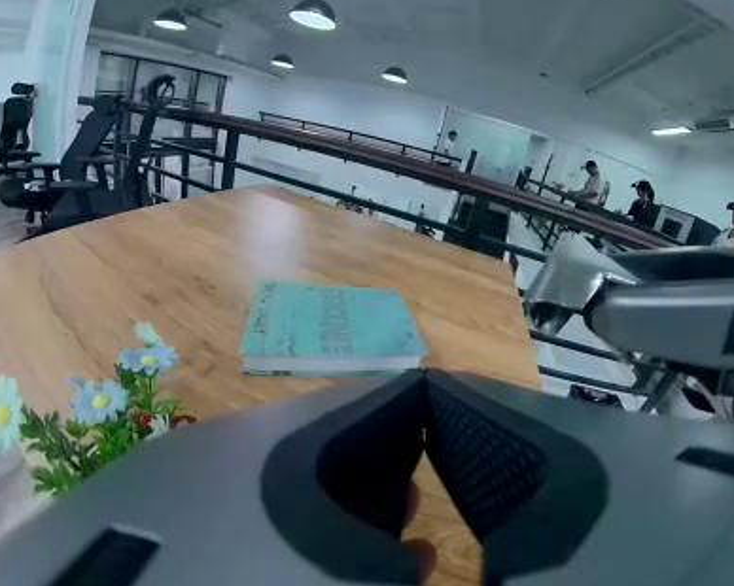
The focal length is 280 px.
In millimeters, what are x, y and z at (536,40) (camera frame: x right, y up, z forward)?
(2438, 3684, 2683)

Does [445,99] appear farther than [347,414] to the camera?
Yes

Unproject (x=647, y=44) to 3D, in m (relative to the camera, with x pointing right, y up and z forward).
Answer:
(3.463, 2.952, 1.604)

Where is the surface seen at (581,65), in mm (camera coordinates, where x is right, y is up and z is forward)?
(3385, 3540, 2799)

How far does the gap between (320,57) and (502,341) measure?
6.549m

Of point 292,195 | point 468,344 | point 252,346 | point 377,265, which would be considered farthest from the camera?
point 292,195

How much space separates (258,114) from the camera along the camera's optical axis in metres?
5.774

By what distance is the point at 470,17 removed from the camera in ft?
8.967

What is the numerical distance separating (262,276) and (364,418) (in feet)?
1.666

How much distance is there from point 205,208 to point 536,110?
18.295 feet

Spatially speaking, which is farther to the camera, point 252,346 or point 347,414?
point 252,346

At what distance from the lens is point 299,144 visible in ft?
3.675

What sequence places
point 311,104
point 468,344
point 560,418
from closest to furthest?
1. point 560,418
2. point 468,344
3. point 311,104

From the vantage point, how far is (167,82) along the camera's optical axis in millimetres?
1095

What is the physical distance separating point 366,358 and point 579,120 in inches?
233.71

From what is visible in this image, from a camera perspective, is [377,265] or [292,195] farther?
[292,195]

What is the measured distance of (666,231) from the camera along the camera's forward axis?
1414 millimetres

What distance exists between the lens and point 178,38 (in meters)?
3.322

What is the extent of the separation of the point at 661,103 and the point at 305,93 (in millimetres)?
7031

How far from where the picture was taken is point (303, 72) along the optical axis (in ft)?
16.286

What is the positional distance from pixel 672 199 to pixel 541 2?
4.725 metres

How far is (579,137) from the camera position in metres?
3.798

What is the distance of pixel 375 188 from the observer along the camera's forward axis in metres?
5.162
